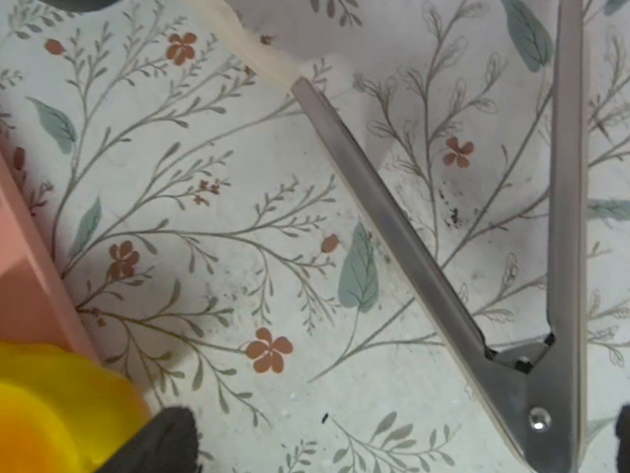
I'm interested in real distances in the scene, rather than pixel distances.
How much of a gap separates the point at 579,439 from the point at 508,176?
0.086 m

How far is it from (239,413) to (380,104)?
13.4 centimetres

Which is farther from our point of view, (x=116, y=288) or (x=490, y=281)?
(x=116, y=288)

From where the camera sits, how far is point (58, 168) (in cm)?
24.2

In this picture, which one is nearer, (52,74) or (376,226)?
(376,226)

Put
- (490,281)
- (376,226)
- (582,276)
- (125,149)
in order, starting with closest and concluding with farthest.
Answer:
(582,276), (376,226), (490,281), (125,149)

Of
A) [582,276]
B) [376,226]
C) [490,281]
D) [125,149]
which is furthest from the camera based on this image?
[125,149]

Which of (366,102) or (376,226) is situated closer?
(376,226)

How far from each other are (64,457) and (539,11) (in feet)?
0.704

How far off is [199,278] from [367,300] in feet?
0.242

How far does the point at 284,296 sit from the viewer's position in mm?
211

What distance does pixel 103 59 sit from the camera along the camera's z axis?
230mm

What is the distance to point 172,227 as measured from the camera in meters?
0.226

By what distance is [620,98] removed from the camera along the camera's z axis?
15.7cm

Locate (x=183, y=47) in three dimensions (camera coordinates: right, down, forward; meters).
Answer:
(-0.056, -0.078, 0.216)

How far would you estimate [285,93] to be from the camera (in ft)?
0.663

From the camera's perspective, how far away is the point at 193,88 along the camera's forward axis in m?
0.216

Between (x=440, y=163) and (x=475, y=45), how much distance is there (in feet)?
0.150

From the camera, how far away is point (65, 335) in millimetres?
227

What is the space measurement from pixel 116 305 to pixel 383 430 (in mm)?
127

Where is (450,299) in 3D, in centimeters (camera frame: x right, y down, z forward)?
(4.2, 1.8, 14.7)

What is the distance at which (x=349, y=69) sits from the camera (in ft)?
0.629

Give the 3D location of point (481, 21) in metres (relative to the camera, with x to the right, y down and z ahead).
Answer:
(0.065, -0.078, 0.171)
